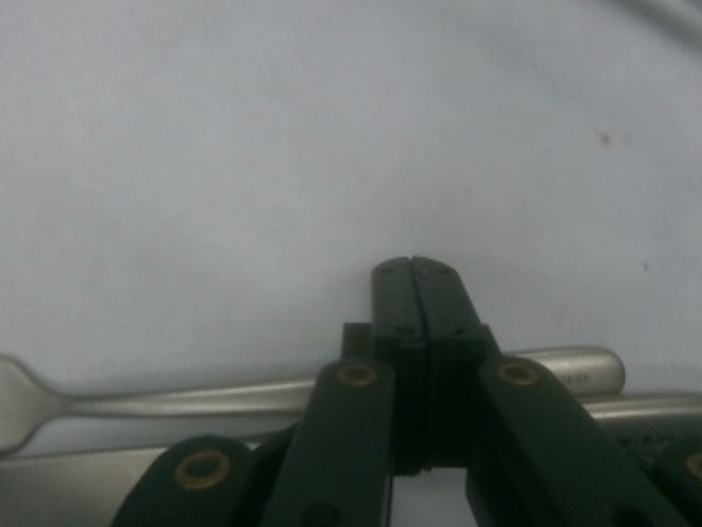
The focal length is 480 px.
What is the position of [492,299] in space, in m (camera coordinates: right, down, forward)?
(0.033, 0.009, 0.111)

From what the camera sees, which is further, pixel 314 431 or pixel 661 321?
pixel 661 321

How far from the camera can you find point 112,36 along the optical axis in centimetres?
11.2

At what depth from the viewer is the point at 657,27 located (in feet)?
0.367

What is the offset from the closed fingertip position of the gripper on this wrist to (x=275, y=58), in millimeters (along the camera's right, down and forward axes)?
(-31, -55, 0)

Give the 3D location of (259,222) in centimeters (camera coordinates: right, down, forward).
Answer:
(-2.1, -0.9, 11.2)

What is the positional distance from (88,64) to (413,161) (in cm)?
7.9

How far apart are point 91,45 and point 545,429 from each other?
0.123 m

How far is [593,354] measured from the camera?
0.106 metres

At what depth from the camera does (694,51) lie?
0.112 metres

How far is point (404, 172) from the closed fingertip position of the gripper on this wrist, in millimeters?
28

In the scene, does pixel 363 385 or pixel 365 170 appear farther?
pixel 365 170

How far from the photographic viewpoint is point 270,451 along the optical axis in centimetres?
6.2

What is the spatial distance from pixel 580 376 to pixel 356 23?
93 mm

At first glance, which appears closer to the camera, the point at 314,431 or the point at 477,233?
the point at 314,431

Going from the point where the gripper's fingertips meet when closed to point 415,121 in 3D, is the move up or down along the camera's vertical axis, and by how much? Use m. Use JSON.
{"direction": "up", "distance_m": 0.040}

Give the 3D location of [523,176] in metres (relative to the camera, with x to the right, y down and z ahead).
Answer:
(0.041, -0.021, 0.112)

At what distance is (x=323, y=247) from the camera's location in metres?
0.112

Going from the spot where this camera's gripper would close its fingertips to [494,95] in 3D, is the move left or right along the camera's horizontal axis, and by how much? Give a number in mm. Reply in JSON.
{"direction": "right", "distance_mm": 21}

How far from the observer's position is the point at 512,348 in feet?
0.364

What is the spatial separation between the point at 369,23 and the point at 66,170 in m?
0.078

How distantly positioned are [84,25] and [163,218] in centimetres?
4.9

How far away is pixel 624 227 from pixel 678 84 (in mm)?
37

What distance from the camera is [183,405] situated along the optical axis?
0.301ft

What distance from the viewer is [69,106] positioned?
11.2 centimetres
